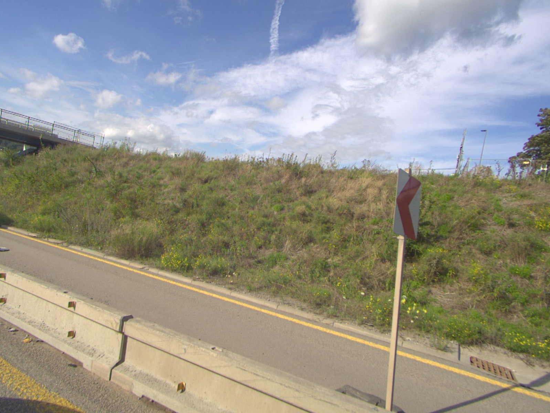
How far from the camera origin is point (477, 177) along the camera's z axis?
12.3 metres

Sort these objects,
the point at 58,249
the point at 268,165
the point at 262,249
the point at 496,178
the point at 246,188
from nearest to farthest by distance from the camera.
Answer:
the point at 58,249
the point at 262,249
the point at 496,178
the point at 246,188
the point at 268,165

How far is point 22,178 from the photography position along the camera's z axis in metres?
20.6

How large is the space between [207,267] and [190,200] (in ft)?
17.2

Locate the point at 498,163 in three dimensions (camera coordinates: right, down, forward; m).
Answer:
(7.59, -1.40, 12.11)

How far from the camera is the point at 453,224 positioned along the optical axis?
32.7 feet

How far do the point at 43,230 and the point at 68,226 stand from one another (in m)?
1.11

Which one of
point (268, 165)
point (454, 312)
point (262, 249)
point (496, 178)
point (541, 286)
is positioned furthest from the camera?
point (268, 165)

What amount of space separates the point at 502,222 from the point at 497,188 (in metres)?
2.26

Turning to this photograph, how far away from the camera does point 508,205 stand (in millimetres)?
10691

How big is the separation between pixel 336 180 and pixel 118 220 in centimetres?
878

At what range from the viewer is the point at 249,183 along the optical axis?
50.4 ft

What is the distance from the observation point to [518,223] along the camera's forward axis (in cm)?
985

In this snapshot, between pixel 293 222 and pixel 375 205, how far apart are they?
2.65 metres

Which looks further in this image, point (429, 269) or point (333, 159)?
point (333, 159)

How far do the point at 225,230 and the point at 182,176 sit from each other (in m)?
6.64

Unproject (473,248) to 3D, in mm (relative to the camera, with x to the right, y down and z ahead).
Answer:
(5175, 1058, 9190)

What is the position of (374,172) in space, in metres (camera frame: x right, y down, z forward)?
(4.12, -1.37, 14.46)

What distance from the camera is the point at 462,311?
6.79 meters

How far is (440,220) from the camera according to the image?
402 inches

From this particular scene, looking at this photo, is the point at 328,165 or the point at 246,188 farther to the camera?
the point at 328,165

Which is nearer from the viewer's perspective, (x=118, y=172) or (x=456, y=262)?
(x=456, y=262)

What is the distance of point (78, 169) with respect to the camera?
21084 millimetres
